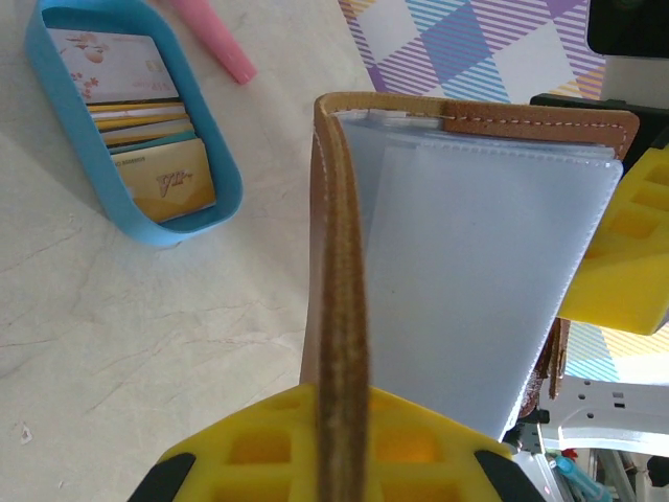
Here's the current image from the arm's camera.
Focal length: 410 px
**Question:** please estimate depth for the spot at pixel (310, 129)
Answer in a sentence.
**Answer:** I'd say 20.0 inches.

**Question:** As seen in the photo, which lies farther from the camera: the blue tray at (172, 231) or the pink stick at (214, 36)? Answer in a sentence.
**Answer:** The pink stick lies farther out.

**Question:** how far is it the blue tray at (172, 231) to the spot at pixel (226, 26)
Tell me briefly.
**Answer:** 11.2 inches or so.

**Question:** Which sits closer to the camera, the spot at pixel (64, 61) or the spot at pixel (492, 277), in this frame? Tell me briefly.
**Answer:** The spot at pixel (492, 277), it seems.

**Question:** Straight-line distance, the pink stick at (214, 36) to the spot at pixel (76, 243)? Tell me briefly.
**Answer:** Looks like 9.6 inches.

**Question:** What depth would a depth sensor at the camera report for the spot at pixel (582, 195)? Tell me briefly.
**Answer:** About 4.0 inches from the camera.

